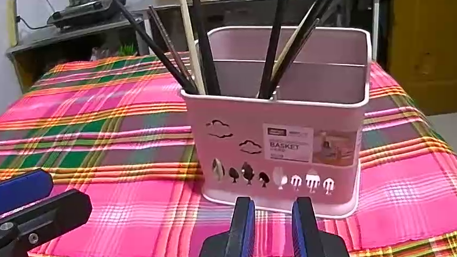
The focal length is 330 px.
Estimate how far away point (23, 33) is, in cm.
128.8
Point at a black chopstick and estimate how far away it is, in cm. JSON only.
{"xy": [265, 78], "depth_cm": 24.9}
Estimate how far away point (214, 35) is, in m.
0.309
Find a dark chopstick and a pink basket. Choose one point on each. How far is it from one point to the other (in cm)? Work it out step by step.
Dark chopstick: pixel (184, 83), depth ≈ 26.2 cm
Pink basket: pixel (292, 145), depth ≈ 25.2 cm
Offset across the image ≈ 9.9 cm
Depth offset = 26.2 − 25.2 = 1.0 cm
Distance = √(offset across the image² + depth offset²) = √(9.9² + 1.0²) = 10.0 cm
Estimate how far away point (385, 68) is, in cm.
162.2
